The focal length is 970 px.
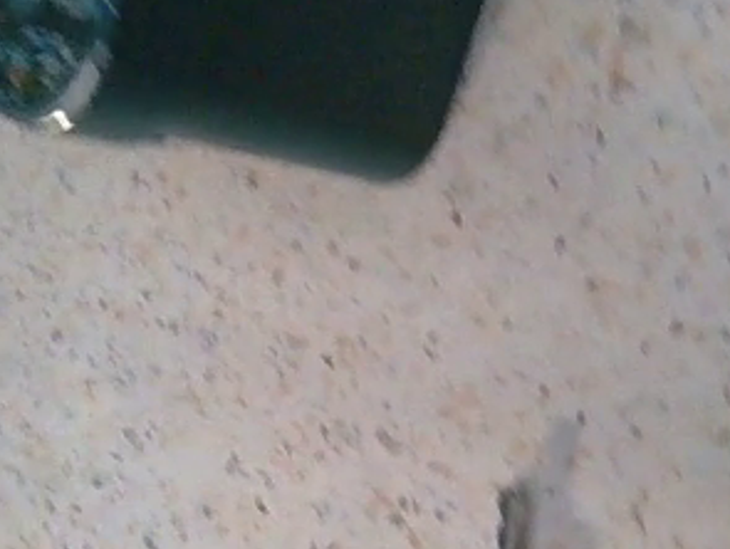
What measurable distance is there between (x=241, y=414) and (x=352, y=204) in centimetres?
5.3

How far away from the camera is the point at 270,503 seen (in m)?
0.204

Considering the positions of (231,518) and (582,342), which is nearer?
(582,342)

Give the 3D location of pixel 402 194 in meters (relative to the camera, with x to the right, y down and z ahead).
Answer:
(0.007, -0.015, 0.186)

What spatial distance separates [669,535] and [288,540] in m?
0.084

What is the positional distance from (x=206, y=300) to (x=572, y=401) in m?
0.093

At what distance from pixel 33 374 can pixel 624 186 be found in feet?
0.562

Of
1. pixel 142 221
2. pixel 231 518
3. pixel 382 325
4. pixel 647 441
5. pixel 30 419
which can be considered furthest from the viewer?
pixel 30 419

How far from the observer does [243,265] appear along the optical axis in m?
0.212

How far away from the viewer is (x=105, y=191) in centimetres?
24.5

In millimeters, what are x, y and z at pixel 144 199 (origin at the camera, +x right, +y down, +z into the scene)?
(-52, -17, 235)

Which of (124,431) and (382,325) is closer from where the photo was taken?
(382,325)

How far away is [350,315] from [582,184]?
5.5 cm

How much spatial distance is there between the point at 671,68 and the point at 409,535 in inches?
3.76

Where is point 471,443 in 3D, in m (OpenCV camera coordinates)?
(0.019, 0.031, 0.173)

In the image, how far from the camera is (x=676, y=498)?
14.7cm

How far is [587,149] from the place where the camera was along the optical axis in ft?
0.529

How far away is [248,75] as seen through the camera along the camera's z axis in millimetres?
142

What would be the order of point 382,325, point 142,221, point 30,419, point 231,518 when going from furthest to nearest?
point 30,419, point 142,221, point 231,518, point 382,325

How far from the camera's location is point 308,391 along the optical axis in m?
0.199

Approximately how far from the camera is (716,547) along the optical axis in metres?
0.143

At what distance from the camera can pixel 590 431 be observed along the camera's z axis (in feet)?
0.517
